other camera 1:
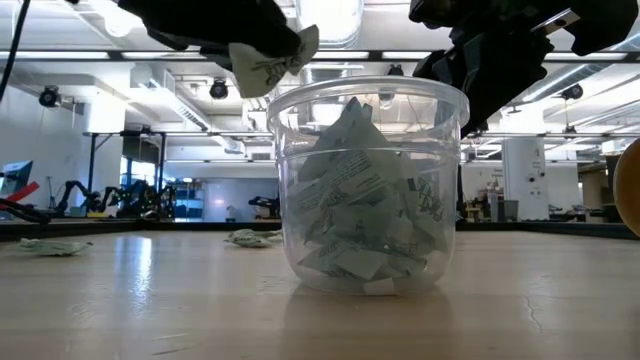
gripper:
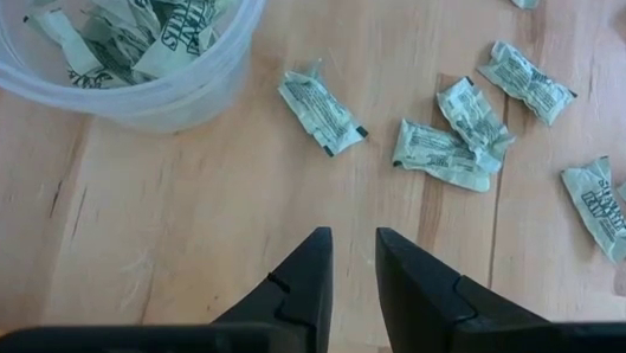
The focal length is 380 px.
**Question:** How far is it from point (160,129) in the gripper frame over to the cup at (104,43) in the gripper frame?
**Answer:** about 45 mm

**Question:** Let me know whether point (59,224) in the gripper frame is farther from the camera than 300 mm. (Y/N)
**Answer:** N

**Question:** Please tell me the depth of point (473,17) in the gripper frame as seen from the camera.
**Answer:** about 230 mm

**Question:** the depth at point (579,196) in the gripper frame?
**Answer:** about 216 mm

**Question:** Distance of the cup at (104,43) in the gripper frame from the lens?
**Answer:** about 169 mm

